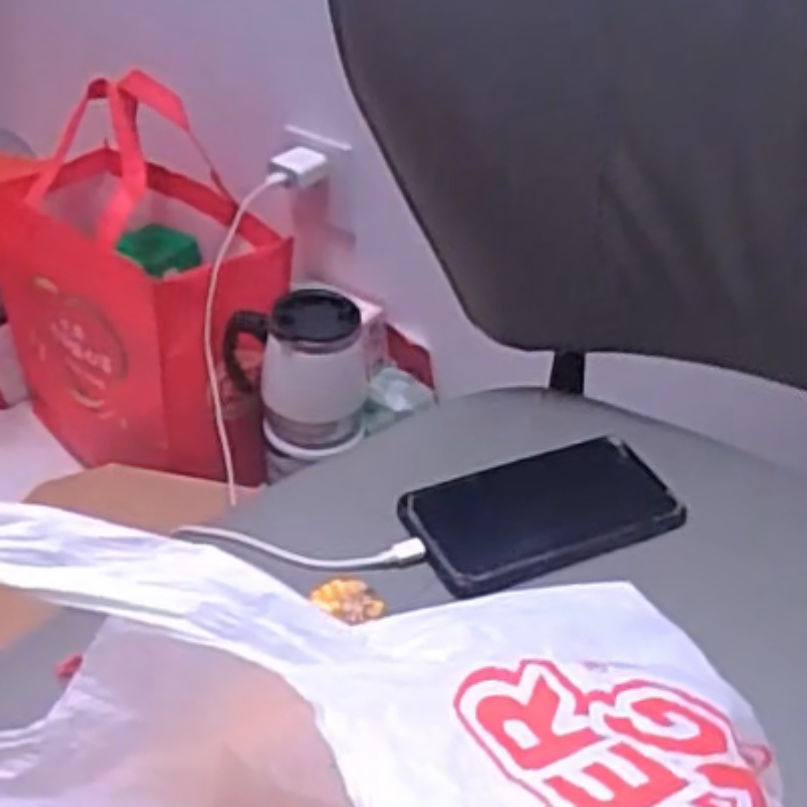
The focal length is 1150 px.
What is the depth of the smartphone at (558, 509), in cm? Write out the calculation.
Opposite edges: (425, 552), (664, 482)
Real size across the view ≈ 12.4 cm
Size in the image = √((664 - 425)² + (552 - 482)²) = 249 px
Distance from the camera = focal length × real size / size in the image = 1150 × 12.4 / 249 = 57.3 cm
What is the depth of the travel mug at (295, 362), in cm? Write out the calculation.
Opposite edges: (299, 287), (299, 459)
Real size across the view ≈ 16.7 cm
Size in the image = 459 - 287 = 172 px
Distance from the camera = focal length × real size / size in the image = 1150 × 16.7 / 172 = 111.7 cm
